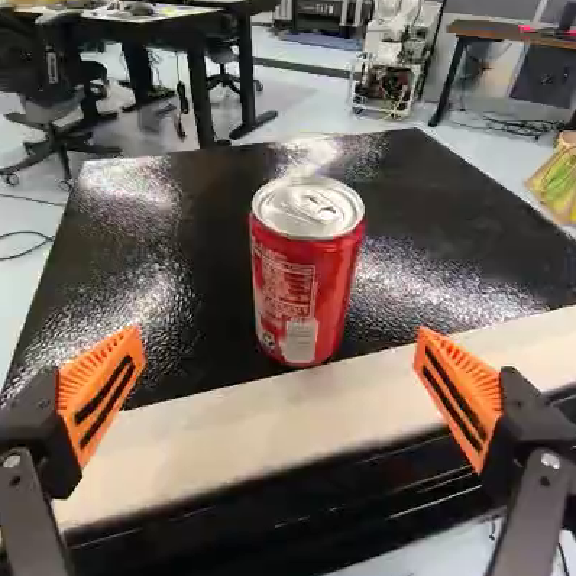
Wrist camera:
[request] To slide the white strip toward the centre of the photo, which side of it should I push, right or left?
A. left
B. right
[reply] A
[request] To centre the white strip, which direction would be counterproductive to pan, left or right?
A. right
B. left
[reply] A
